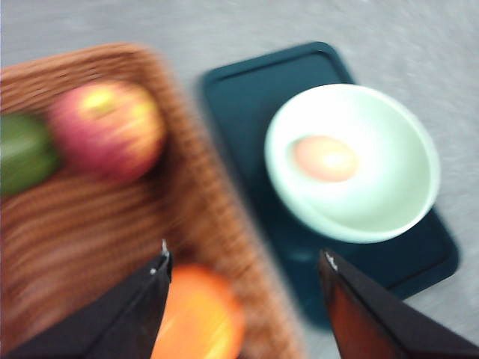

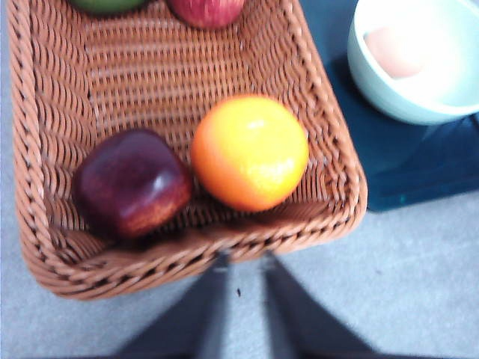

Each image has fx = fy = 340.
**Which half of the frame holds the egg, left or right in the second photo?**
Right

